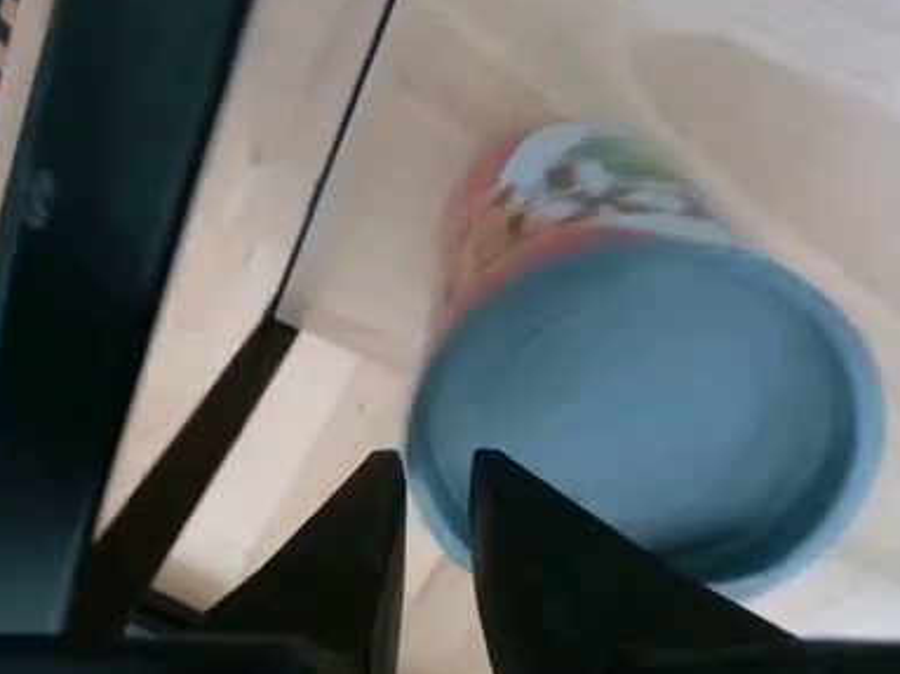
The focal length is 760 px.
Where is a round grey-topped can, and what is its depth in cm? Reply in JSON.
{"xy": [645, 360], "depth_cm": 11.0}
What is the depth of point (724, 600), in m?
0.065
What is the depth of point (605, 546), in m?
0.075
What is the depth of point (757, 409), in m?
0.109
